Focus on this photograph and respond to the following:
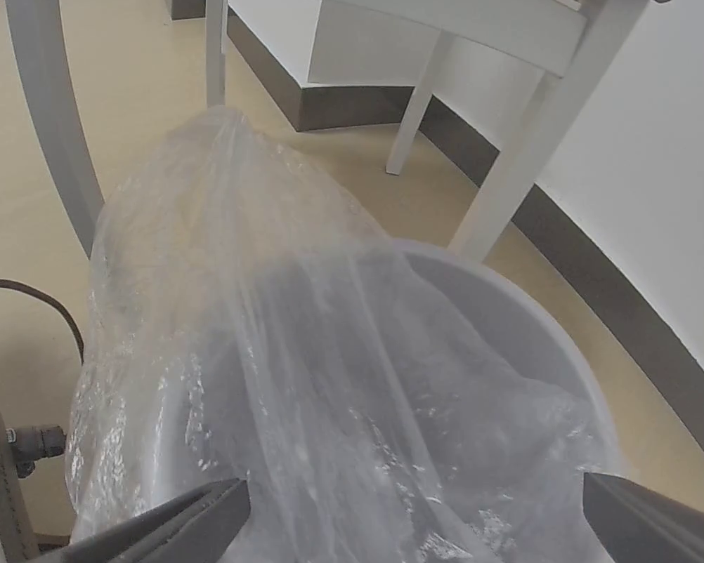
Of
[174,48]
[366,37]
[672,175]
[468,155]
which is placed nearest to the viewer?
[672,175]

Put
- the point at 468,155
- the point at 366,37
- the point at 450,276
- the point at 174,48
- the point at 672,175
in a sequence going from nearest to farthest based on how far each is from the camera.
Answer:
the point at 450,276, the point at 672,175, the point at 366,37, the point at 468,155, the point at 174,48

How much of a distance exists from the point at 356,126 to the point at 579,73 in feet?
2.136

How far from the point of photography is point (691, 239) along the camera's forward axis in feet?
1.245

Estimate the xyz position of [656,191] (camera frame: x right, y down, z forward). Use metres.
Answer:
(0.439, -0.140, 0.410)

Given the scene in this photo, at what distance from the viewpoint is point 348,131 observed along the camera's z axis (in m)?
0.751

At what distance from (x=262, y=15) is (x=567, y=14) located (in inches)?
32.40

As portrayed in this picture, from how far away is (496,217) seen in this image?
271mm

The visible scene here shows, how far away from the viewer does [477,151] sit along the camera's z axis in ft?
2.256

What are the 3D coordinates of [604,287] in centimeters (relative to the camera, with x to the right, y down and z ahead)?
(42.6, 0.6, 52.3)

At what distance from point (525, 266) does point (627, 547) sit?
597mm

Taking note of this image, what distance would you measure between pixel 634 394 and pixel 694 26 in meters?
0.559

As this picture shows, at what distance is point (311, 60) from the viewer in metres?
0.610

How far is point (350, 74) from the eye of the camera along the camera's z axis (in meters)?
0.663

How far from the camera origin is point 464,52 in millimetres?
641

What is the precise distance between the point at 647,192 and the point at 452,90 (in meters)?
0.449

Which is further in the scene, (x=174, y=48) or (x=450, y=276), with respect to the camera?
(x=174, y=48)

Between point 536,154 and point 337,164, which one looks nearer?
point 536,154

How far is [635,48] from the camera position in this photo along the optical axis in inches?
14.54

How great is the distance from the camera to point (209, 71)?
0.540m

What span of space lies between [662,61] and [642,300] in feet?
1.212

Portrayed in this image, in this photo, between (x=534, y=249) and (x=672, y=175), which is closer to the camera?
(x=672, y=175)

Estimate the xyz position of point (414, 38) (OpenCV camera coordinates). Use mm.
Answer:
(109, -490, 645)
